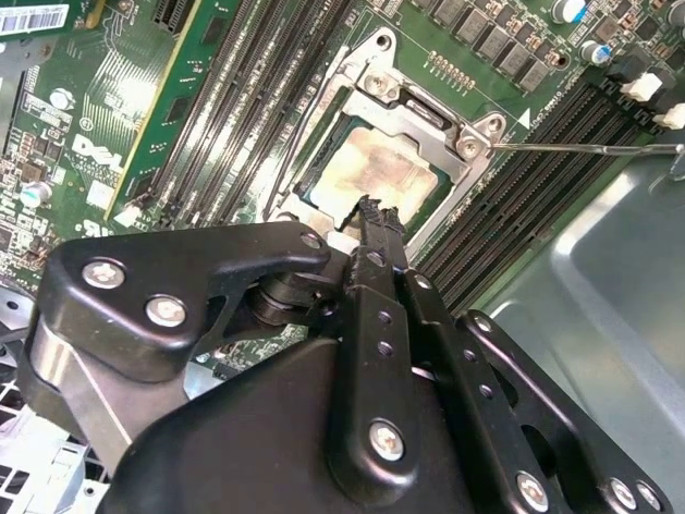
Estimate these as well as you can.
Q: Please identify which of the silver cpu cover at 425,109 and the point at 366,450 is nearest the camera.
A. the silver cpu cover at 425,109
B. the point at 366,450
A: B
